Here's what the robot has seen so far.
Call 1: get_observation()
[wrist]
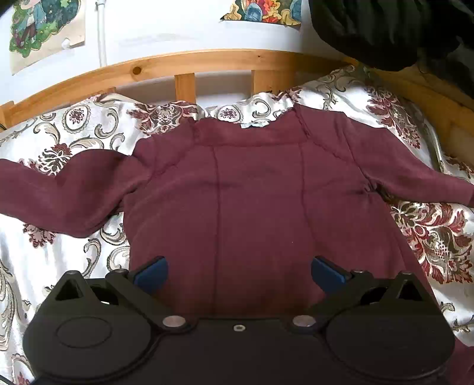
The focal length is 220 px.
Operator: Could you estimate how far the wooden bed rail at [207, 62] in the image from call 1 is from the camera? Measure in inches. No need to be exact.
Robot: 17 inches.
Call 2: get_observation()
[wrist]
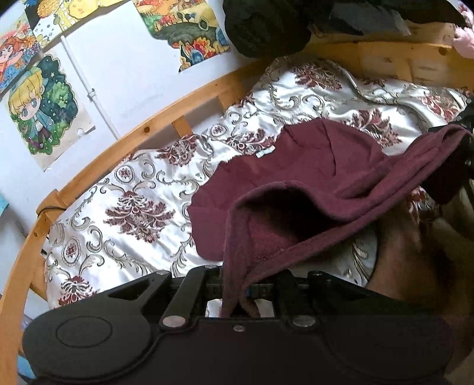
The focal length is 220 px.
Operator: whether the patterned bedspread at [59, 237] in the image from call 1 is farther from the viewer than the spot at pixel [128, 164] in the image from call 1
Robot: No.
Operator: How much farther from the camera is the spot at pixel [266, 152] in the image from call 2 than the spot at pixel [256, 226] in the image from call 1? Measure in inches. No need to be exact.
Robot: 11 inches.
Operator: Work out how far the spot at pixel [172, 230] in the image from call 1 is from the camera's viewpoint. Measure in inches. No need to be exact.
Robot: 10 inches.
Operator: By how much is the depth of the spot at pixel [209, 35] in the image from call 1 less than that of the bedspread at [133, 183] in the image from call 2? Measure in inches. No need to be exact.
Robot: 6 inches.
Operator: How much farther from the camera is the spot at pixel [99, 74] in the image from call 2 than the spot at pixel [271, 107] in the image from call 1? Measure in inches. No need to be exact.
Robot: 3 inches.
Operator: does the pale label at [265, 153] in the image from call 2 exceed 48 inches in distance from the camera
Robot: No.
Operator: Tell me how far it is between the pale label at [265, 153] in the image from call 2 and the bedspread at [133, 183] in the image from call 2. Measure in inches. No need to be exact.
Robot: 15 inches.
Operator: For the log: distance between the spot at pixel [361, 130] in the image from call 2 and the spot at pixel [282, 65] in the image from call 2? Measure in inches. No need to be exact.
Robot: 15 inches.
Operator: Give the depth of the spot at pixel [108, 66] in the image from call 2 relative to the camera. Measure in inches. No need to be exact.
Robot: 21 inches.
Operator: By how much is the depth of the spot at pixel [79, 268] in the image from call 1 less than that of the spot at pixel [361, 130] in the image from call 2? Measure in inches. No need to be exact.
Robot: 10 inches.
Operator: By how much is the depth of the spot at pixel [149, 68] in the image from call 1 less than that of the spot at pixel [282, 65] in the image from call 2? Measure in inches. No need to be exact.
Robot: 10 inches.
